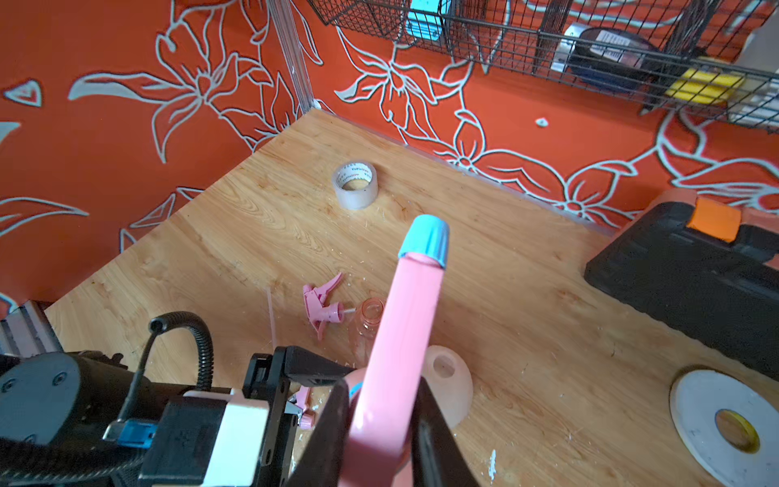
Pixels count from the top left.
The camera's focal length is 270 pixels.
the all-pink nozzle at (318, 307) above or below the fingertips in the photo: Above.
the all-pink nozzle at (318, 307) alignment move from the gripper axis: Left: 10.7cm and down: 20.7cm.
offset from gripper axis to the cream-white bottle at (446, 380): Right: 6.2cm and down: 14.5cm.
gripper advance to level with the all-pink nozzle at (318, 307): 29.0cm.
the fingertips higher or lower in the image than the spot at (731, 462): Higher.
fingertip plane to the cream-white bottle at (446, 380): 11.6cm.
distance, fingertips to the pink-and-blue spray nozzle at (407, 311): 3.5cm.
